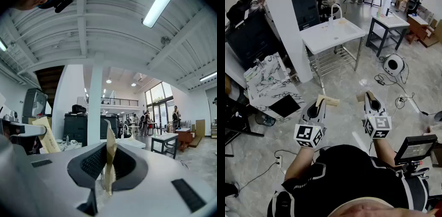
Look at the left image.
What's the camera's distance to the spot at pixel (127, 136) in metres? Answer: 1.81m
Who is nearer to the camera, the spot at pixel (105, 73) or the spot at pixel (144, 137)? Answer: the spot at pixel (144, 137)
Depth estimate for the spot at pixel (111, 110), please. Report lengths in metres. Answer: 6.63m
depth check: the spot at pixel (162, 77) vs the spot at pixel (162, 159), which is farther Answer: the spot at pixel (162, 77)
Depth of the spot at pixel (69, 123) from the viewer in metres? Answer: 1.24m
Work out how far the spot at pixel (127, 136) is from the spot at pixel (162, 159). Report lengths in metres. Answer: 2.01m
